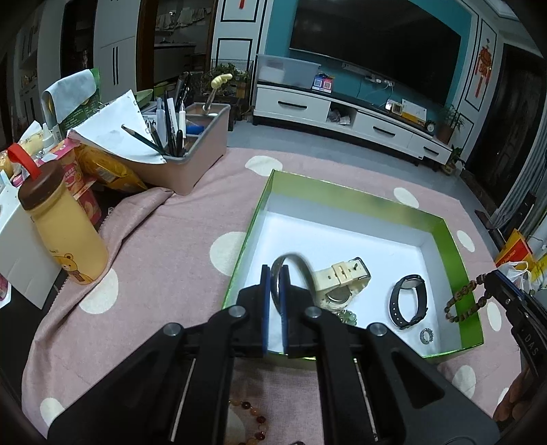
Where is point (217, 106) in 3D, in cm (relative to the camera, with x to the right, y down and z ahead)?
(-10.6, -21.0, 35.2)

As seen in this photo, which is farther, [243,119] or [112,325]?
[243,119]

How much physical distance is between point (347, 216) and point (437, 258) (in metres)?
0.162

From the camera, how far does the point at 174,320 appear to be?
0.575 feet

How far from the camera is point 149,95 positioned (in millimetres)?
314

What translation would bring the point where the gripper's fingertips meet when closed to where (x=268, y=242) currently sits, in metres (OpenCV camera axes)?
(-0.006, -0.003, 0.134)

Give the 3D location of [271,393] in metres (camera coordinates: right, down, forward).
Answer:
(-0.002, 0.159, 0.140)

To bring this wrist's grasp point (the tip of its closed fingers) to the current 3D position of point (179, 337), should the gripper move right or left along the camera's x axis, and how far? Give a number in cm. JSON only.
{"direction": "left", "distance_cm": 3.2}

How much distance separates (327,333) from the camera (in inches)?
2.49

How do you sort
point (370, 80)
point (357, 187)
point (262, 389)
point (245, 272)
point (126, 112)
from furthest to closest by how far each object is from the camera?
point (370, 80) > point (357, 187) > point (126, 112) > point (245, 272) > point (262, 389)

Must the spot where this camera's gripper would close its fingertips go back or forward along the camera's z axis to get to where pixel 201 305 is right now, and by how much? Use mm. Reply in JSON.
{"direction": "forward", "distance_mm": 63}

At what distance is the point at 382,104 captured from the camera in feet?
5.389

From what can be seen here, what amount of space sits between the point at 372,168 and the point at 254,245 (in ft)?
5.033

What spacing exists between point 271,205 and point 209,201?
94 millimetres

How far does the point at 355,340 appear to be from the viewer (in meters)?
0.065

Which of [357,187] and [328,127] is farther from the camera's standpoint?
[328,127]

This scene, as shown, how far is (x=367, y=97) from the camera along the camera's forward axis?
1633 millimetres

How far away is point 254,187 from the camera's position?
1.123ft

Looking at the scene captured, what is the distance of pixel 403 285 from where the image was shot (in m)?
0.229

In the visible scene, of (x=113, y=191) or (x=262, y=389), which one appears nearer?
(x=262, y=389)

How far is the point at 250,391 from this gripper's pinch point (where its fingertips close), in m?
0.123

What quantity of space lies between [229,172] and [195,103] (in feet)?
0.542

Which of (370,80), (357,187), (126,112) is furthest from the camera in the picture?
(370,80)

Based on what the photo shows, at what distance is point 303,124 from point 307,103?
0.201 meters

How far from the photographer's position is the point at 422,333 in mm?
185

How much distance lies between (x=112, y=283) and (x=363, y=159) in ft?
5.710

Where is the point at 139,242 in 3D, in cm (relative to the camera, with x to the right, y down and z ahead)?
(-17.3, 3.2, 23.1)
